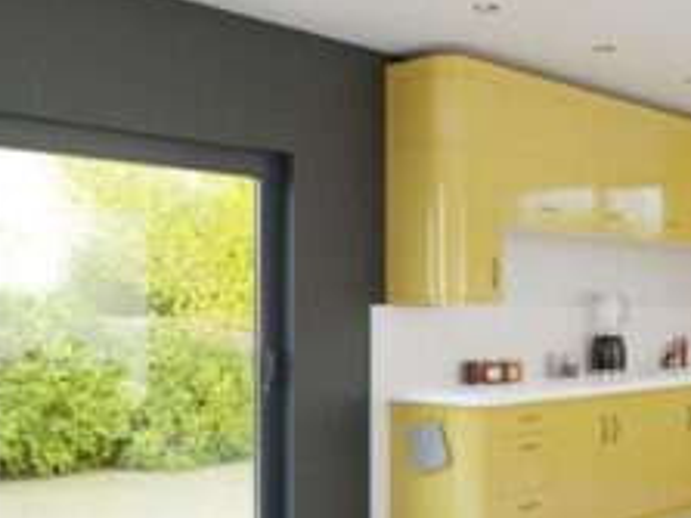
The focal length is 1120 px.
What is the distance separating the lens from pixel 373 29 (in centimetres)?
485

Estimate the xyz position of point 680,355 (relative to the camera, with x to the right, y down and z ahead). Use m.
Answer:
(2.16, 0.63, 7.20)

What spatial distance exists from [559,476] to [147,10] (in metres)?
2.78

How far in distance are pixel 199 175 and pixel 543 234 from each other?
2.29m

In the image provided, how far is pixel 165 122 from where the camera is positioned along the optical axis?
14.2ft

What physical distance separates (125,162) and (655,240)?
3.35 m

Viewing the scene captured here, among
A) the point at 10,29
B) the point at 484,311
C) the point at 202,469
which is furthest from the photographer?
the point at 484,311

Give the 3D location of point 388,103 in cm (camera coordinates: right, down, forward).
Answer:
(20, -71, 528)

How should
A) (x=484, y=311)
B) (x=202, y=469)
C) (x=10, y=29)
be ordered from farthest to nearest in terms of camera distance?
(x=484, y=311) > (x=202, y=469) > (x=10, y=29)

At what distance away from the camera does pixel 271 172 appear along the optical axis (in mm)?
4878

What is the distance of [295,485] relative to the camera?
187 inches

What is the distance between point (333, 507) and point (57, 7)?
238cm

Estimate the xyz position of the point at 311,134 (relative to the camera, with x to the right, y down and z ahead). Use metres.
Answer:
(-0.15, -0.53, 4.92)

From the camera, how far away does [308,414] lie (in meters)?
4.82

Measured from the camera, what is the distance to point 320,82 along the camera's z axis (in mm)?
4973

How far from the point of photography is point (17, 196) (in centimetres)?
400

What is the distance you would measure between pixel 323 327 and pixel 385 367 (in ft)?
1.49

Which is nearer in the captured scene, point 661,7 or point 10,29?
point 10,29

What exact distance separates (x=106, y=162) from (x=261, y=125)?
0.72m

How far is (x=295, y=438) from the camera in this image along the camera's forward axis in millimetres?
4762

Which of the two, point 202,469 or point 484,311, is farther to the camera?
point 484,311

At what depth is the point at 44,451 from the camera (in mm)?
4047

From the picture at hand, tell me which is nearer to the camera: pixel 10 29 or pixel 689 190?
pixel 10 29
